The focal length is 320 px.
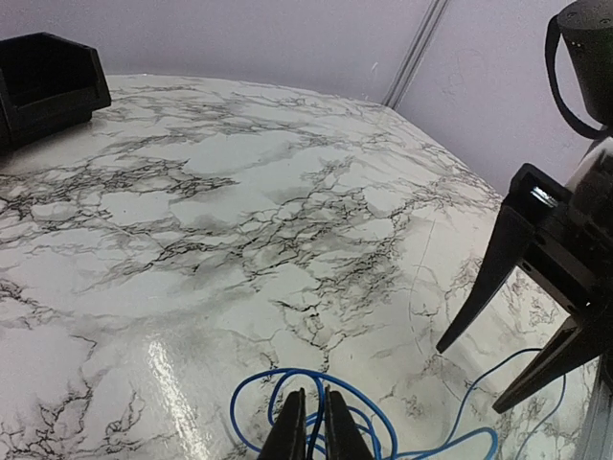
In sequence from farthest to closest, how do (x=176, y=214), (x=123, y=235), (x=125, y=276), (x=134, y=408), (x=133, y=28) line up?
(x=133, y=28)
(x=176, y=214)
(x=123, y=235)
(x=125, y=276)
(x=134, y=408)

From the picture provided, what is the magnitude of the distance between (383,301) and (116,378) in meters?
0.192

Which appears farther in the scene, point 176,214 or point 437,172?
point 437,172

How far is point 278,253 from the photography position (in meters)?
0.243

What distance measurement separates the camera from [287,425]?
0.071m

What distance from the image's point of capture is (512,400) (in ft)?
0.416

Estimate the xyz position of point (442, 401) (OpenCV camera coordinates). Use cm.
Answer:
(8.9, 11.2, 18.9)

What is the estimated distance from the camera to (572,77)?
45.9cm

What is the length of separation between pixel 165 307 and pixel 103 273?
0.047 metres

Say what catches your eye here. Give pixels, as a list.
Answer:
- blue strand (287, 374)
- bin (48, 77)

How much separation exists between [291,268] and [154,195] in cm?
12.7

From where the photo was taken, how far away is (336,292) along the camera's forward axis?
23.3cm

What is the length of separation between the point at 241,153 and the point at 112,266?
198 millimetres

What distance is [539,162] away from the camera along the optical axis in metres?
0.557

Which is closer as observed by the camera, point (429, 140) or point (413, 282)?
point (413, 282)

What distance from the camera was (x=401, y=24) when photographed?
659 mm

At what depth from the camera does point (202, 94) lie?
1.421ft

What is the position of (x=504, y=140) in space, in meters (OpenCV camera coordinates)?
(0.427, -0.214, 0.613)
